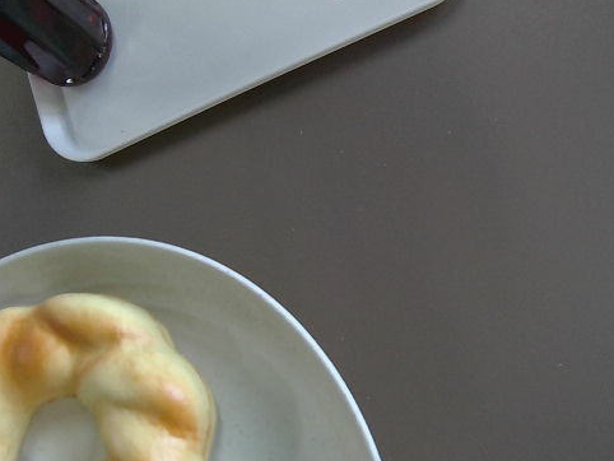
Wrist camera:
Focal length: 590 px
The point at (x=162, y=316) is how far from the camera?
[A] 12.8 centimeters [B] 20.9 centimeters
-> B
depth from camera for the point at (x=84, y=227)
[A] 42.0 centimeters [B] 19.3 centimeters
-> A
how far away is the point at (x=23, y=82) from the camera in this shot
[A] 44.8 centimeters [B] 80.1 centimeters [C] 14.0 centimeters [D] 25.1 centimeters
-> A
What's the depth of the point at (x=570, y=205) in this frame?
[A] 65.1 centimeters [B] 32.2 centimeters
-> B
